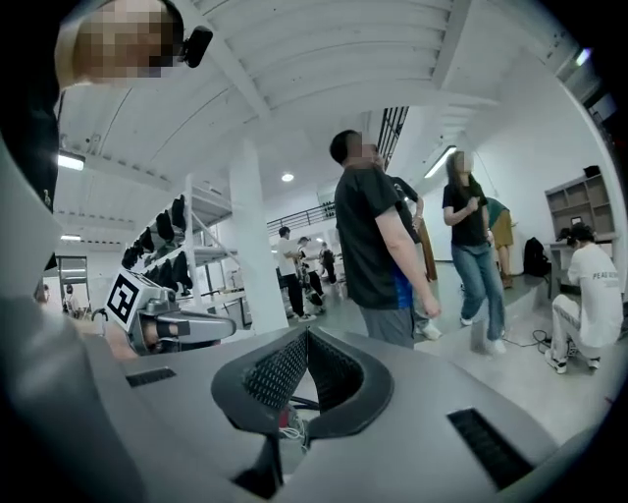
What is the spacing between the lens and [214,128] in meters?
1.19

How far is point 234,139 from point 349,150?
1.53m

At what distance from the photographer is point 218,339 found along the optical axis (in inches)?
5.96

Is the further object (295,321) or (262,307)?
(295,321)

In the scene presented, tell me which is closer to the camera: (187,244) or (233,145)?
(187,244)

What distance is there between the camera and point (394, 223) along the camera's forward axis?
1.623 feet

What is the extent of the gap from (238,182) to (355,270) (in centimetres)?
133.2

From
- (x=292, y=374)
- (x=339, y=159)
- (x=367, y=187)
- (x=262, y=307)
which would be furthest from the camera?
(x=262, y=307)

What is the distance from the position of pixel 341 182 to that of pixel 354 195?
126 millimetres

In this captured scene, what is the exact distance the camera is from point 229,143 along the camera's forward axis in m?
1.39

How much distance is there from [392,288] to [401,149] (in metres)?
3.22

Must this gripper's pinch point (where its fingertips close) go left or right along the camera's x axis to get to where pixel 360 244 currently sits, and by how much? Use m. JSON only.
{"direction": "right", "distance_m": 0.213}

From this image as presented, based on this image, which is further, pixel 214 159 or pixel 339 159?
pixel 214 159

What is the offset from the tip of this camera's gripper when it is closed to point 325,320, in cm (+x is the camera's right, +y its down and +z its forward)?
(19.2, 93.5, 190.8)

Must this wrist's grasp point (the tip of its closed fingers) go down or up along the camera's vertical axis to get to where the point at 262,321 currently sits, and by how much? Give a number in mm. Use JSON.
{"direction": "down", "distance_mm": 540}

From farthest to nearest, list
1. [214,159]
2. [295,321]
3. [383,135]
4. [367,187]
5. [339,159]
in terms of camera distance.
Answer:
[383,135], [295,321], [214,159], [339,159], [367,187]

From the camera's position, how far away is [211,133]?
123.1cm

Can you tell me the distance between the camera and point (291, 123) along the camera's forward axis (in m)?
1.31

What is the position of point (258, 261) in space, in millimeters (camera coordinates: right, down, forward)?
(-451, 81, 1195)

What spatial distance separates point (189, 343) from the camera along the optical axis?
0.13 m

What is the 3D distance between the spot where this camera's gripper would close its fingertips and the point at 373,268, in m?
0.54

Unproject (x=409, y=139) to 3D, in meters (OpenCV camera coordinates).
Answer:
(1.739, -2.008, 1.988)

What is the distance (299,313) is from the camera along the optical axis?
7.552 feet

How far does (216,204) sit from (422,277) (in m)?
1.51

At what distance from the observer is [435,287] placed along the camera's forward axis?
2.04 meters

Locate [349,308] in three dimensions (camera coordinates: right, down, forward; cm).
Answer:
(59.8, 90.9, 224.4)

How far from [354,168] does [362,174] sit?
89 millimetres
